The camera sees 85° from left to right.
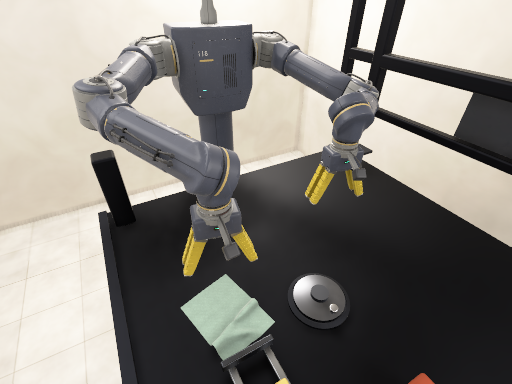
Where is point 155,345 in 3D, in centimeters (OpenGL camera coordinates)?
(-24.4, -37.2, -67.7)

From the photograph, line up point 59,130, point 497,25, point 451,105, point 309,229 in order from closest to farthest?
1. point 309,229
2. point 497,25
3. point 451,105
4. point 59,130

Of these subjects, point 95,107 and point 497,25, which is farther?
point 497,25

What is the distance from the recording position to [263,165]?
2.86m

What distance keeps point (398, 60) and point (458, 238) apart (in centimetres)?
76.5

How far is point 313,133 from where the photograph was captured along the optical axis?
281.1 cm

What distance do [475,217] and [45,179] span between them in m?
2.90

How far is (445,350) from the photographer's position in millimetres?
671

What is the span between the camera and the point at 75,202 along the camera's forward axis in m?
2.25

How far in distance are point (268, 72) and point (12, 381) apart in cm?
258.2

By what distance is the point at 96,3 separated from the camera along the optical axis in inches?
66.08

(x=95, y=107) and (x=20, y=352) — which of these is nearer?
(x=95, y=107)

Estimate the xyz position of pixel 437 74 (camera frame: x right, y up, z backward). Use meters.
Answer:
(0.699, 0.453, -1.075)

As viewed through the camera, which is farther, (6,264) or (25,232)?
(25,232)

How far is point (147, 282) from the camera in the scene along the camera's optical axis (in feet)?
2.69

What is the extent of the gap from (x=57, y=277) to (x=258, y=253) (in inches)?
61.06

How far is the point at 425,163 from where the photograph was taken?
1.86m

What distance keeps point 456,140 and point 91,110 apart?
1262 mm

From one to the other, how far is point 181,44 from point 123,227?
0.67 metres

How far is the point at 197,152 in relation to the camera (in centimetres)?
44.9

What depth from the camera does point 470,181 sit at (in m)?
1.65

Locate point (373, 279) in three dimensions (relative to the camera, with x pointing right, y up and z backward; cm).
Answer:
(35.1, -26.1, -83.3)

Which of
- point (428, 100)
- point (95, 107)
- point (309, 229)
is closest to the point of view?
point (95, 107)
